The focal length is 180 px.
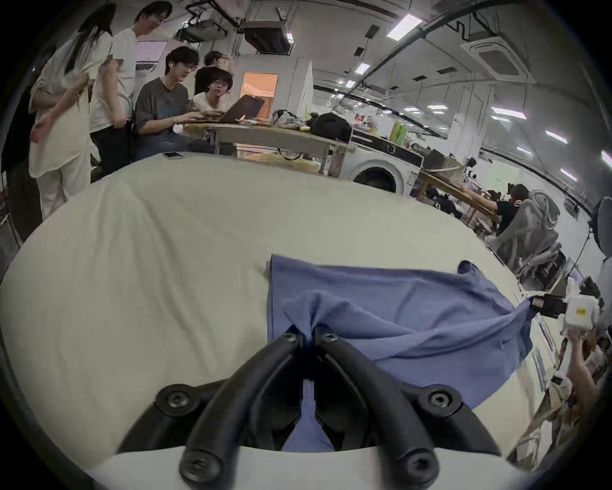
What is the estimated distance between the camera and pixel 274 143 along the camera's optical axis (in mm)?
982

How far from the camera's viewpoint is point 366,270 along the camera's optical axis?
29.8 cm

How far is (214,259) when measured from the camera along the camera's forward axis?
0.249 meters

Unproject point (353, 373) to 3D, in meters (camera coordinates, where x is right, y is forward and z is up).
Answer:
(0.020, 0.064, -0.055)

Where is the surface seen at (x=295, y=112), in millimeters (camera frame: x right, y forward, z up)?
(-337, 4633, 4105)

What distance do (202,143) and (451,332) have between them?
1480 mm

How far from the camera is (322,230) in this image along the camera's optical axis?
391 millimetres

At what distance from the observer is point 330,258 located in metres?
0.317

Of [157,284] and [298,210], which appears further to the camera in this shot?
[298,210]

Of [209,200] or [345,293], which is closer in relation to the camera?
[345,293]

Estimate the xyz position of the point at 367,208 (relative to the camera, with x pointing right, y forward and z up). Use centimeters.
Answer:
(20.8, 58.8, 12.6)

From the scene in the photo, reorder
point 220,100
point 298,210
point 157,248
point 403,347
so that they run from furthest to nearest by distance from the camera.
1. point 220,100
2. point 298,210
3. point 157,248
4. point 403,347

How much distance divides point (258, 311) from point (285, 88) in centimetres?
624.6

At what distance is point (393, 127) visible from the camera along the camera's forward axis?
100.9 centimetres

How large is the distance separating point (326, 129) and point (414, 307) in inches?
42.59

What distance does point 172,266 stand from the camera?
21.3 cm

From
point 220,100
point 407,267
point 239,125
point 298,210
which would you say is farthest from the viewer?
point 220,100

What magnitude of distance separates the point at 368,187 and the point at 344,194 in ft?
0.969

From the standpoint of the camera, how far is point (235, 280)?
0.754ft

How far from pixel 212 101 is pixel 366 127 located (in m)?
1.244

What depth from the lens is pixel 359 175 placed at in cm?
118.7

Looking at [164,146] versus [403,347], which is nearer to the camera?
[403,347]

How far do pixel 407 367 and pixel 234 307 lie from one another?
0.700 ft
